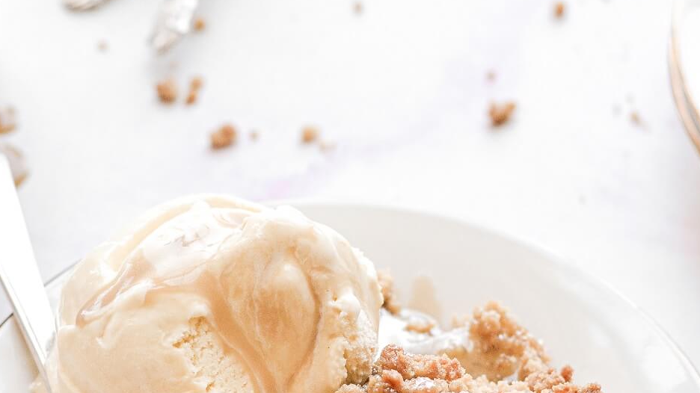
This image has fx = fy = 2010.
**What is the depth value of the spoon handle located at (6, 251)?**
43.0 cm.

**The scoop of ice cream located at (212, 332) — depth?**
38.7 cm.

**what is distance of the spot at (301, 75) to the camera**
51.8 cm.

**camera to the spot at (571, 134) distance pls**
50.6 cm.

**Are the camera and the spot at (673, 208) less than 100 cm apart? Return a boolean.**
True

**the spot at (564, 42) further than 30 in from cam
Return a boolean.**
False

